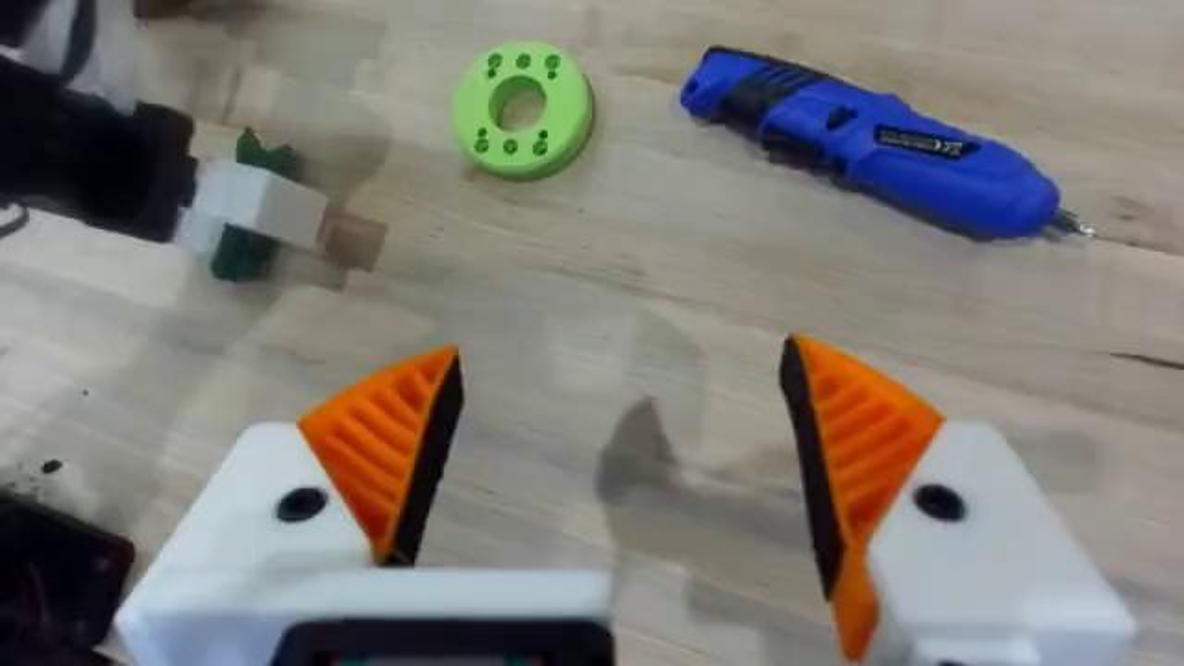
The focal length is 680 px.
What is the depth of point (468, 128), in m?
0.429
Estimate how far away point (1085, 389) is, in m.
0.354
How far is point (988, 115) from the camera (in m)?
0.387
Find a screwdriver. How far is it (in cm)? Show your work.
Position in the image: (870, 143)
Opposite edges: (692, 70), (1090, 232)
Apparent span = √((1090 − 692)² + (232 − 70)²) = 430 px
True span ≈ 23.3 cm
Depth = focal length × true span / apparent span = 680 × 23.3 / 430 = 36.8 cm
